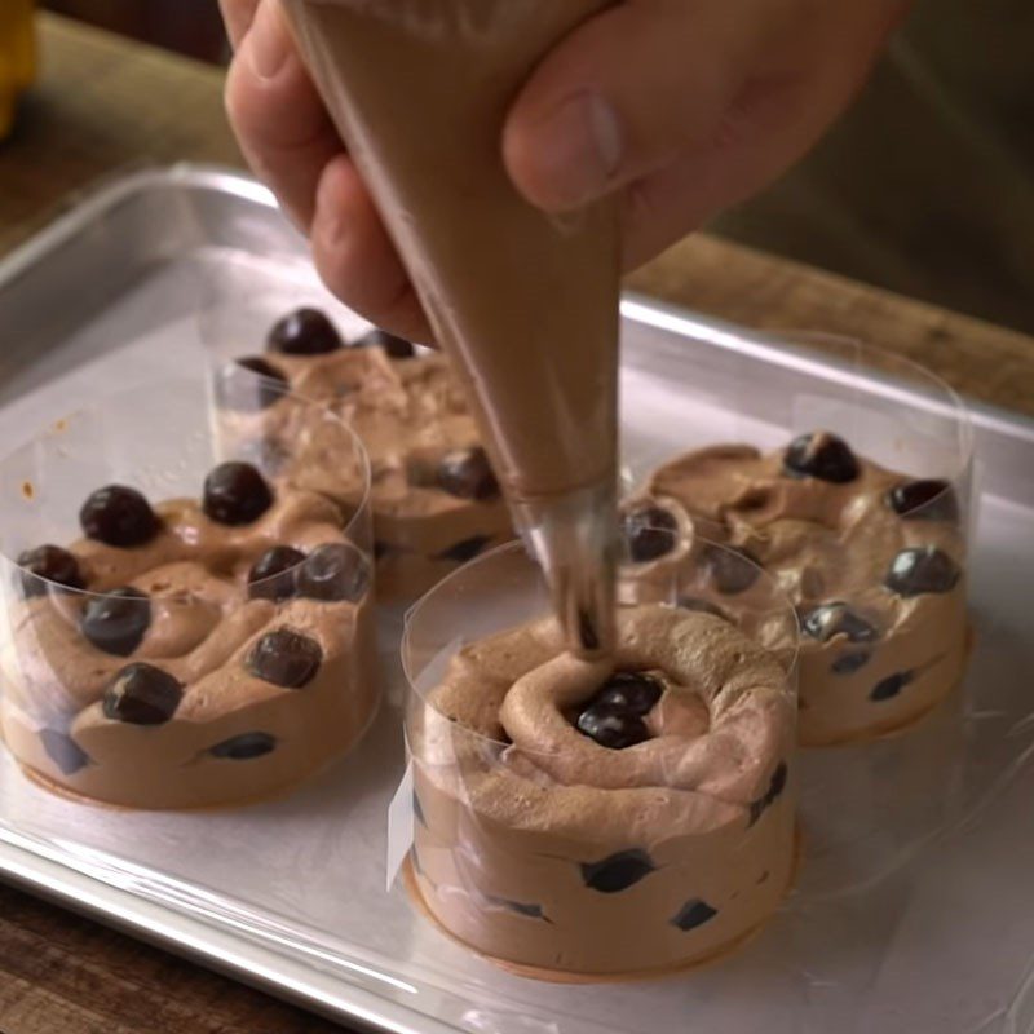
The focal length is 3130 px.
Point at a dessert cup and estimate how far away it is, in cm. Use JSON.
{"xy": [584, 801], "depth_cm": 61.3}
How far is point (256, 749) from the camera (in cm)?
67.2
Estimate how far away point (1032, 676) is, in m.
0.714
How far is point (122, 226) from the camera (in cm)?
86.7
